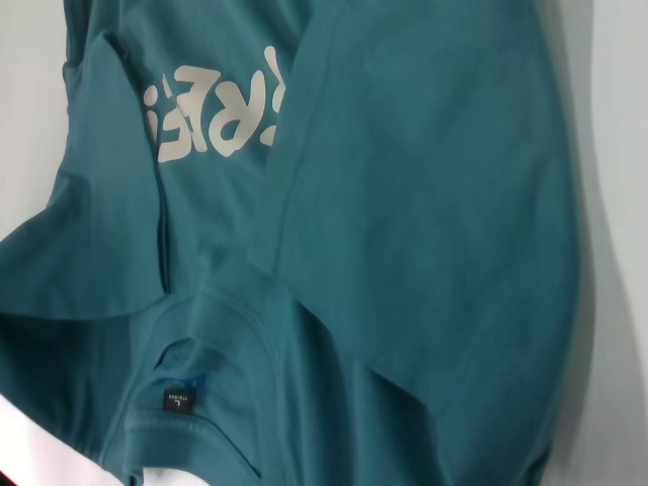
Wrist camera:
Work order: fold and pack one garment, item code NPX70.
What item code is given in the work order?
The item code is NPX70.

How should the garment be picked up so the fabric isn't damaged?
Pinch a fabric fold gently

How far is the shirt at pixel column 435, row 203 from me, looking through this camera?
23 cm

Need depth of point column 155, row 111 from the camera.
41 cm

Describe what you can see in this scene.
A teal shirt with pale printed lettering lies loosely folded on a white surface. Its neckline is toward the bottom of the view, with a small dark label inside the collar.

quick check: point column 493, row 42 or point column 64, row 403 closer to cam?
Point column 493, row 42

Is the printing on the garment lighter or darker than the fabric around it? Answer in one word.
Lighter

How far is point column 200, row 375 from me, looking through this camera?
34 cm

